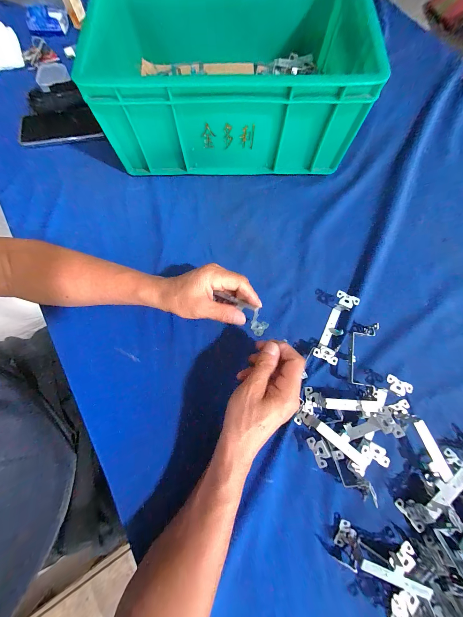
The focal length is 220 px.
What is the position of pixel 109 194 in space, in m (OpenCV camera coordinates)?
(-0.230, -0.215, 0.411)

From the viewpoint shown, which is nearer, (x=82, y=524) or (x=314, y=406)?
(x=314, y=406)

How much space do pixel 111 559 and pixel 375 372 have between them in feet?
3.443

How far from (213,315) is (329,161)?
35.4cm

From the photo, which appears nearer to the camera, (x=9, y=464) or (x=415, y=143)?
(x=9, y=464)

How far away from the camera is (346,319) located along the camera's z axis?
33.8 cm

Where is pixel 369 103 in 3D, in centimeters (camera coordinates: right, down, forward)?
(18.8, -28.1, 30.0)

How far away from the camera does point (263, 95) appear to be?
28.6 centimetres

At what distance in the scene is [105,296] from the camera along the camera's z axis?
309 millimetres

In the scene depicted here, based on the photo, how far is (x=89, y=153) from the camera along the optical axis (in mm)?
424

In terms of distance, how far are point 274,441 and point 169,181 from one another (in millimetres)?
467

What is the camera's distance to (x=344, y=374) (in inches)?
12.50

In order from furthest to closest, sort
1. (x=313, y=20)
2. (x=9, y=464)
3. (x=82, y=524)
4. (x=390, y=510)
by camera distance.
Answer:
1. (x=313, y=20)
2. (x=82, y=524)
3. (x=390, y=510)
4. (x=9, y=464)

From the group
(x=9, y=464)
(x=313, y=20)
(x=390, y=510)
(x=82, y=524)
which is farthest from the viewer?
(x=313, y=20)

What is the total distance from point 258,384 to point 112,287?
231mm

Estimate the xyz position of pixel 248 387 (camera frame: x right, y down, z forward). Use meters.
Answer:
(0.019, 0.088, 0.242)

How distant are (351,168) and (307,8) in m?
0.297

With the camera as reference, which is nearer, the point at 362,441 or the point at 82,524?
the point at 362,441

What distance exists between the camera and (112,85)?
269 mm

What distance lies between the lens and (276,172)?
405mm

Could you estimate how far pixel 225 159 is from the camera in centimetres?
38.4

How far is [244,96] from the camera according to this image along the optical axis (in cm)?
28.6
